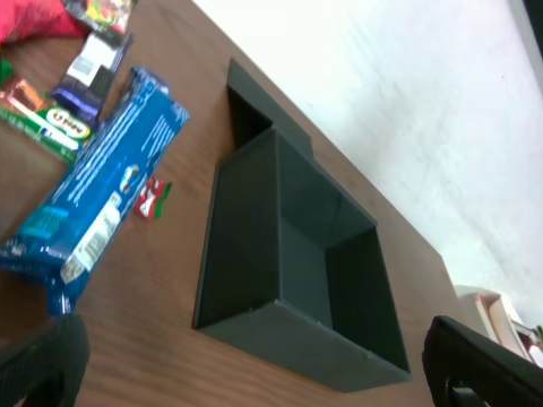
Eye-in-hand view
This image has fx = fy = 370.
Prompt: What is the lateral distance, with direction, from the gripper tips to the long blue packet at <54, 249>?
Response: Left by 96 mm

Prompt: What is the remaining forward travel for the fingers to reach the long blue packet at <54, 249>?
Response: Around 79 mm

